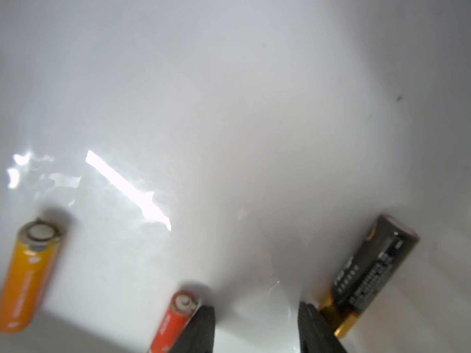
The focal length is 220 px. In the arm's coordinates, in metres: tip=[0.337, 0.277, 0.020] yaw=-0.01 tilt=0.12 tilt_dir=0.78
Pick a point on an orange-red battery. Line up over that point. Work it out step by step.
Orange-red battery: at (183, 304)
Where the gripper would land: (259, 316)
Offset right in the image: about -0.030 m
Offset up in the image: about 0.013 m
Image right, in the arm's axes = (cos(yaw), sin(yaw)) = (cos(-0.01), sin(-0.01)) = (1.000, -0.010)
Image up, in the arm's axes = (-sin(yaw), cos(yaw)) = (0.010, 1.000)
Move = offset right * image right + offset up * image up = -0.030 * (1.000, -0.010) + 0.013 * (0.010, 1.000) = (-0.030, 0.013) m
Target = tip + move = (0.337, 0.277) + (-0.030, 0.013) = (0.307, 0.290) m
Length of the move = sqrt((-0.030)^2 + 0.013^2) = 0.033 m
Lined up before moving (within 0.02 m)? 0.033 >= 0.02, so no
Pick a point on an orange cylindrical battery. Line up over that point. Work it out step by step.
Orange cylindrical battery: at (37, 245)
Where the gripper would land: (259, 316)
Offset right in the image: about -0.069 m
Offset up in the image: about 0.043 m
Image right, in the arm's axes = (cos(yaw), sin(yaw)) = (cos(-0.01), sin(-0.01)) = (1.000, -0.010)
Image up, in the arm's axes = (-sin(yaw), cos(yaw)) = (0.010, 1.000)
Move = offset right * image right + offset up * image up = -0.069 * (1.000, -0.010) + 0.043 * (0.010, 1.000) = (-0.069, 0.044) m
Target = tip + move = (0.337, 0.277) + (-0.069, 0.044) = (0.268, 0.321) m
Length of the move = sqrt((-0.069)^2 + 0.044^2) = 0.082 m
Lined up before moving (within 0.02 m)? 0.082 >= 0.02, so no
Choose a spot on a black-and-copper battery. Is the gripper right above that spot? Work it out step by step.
Black-and-copper battery: at (392, 239)
Where the gripper would land: (259, 316)
Offset right in the image: about 0.046 m
Offset up in the image: about 0.040 m
Image right, in the arm's axes = (cos(yaw), sin(yaw)) = (cos(-0.01), sin(-0.01)) = (1.000, -0.010)
Image up, in the arm's axes = (-sin(yaw), cos(yaw)) = (0.010, 1.000)
Move = offset right * image right + offset up * image up = 0.046 * (1.000, -0.010) + 0.040 * (0.010, 1.000) = (0.046, 0.040) m
Target = tip + move = (0.337, 0.277) + (0.046, 0.040) = (0.383, 0.317) m
Length of the move = sqrt(0.046^2 + 0.040^2) = 0.061 m
Lined up (within 0.02 m)? 0.061 >= 0.02, so no
